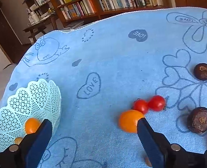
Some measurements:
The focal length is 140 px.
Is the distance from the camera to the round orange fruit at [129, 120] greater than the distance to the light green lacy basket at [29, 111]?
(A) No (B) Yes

(A)

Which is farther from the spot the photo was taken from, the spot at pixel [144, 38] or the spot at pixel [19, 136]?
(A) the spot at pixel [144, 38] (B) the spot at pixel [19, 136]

(A)

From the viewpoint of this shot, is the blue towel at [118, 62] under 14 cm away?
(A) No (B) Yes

(A)

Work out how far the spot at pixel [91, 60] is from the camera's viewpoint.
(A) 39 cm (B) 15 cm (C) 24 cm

(A)

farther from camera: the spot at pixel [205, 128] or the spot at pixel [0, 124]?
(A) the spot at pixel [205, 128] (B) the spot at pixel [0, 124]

(B)

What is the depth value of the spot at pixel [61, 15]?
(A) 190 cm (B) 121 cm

(A)

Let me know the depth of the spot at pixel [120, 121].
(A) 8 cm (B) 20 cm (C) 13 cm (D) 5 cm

(B)

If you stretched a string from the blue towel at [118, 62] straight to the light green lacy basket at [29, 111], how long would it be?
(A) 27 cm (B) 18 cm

(A)

